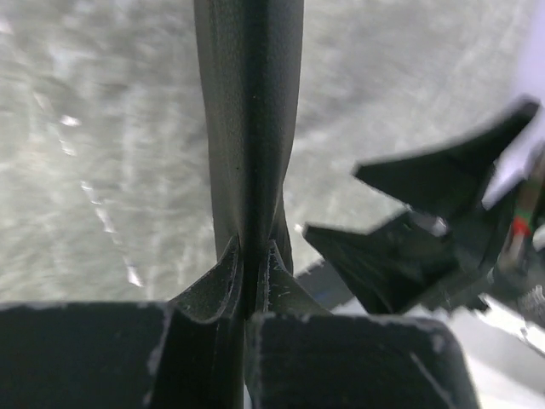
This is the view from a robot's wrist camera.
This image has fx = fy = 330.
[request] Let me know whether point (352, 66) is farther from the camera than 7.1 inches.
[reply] Yes
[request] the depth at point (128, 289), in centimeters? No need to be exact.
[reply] 29 centimeters
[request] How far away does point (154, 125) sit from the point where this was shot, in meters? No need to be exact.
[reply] 0.24 meters
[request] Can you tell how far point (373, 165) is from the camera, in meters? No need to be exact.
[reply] 0.25 meters
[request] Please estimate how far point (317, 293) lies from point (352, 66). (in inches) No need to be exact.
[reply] 12 inches
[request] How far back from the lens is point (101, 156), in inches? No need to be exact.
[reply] 9 inches
